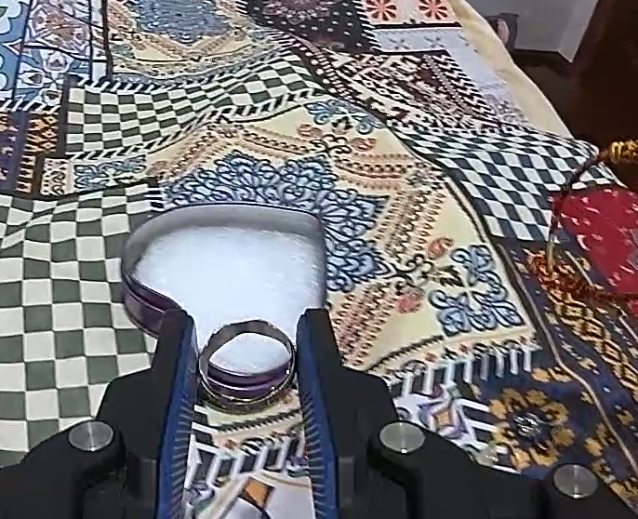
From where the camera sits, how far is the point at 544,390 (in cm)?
24.9

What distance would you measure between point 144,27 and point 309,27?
19.7cm

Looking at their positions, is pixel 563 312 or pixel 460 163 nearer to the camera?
pixel 563 312

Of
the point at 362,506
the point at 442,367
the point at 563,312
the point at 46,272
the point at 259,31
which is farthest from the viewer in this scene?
the point at 259,31

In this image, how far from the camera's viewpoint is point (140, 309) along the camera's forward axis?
0.257 m

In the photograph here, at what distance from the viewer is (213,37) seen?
561mm

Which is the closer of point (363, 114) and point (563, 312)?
point (563, 312)

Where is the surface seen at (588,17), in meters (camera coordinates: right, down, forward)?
(1.104, -0.914, 1.949)

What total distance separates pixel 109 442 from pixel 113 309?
7.82 inches

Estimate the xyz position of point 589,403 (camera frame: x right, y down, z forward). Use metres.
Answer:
(0.128, 0.070, 0.242)

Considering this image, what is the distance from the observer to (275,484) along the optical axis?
0.226m

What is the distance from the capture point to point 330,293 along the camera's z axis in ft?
0.980

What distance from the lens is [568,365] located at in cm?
26.4

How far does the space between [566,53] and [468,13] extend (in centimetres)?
172.4

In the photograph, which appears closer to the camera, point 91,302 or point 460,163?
point 91,302

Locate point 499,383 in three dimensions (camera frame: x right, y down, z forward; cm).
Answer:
(8.2, 5.7, 24.6)

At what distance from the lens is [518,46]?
6.672ft

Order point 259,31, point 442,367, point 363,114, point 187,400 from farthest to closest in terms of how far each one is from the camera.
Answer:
point 259,31, point 363,114, point 442,367, point 187,400

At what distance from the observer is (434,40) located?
648 millimetres

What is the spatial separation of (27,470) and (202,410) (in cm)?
17.9

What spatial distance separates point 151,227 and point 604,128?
7.007 feet

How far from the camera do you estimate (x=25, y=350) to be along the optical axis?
23.8 centimetres

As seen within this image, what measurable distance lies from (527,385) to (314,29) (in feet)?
1.668
